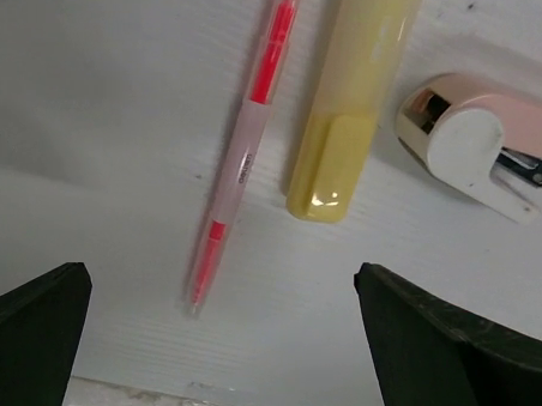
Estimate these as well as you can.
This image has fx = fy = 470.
**Find the depth of point (x=204, y=265). Measure in inches.**
7.7 inches

**In terms of distance from the camera, by what margin does point (x=184, y=254) exceed point (x=62, y=53)? Measure in inches.**
1.9 inches

**Give me the depth of point (x=192, y=395). Measure in inches.**
9.4 inches

**how far apart point (x=62, y=53) and point (x=517, y=36)
Measure in inches.**
5.9 inches

**What is the depth value of point (x=492, y=31)? Measure in inches.**
6.4 inches

**Which is at less depth: point (x=517, y=36) or point (x=522, y=356)?**
point (x=522, y=356)

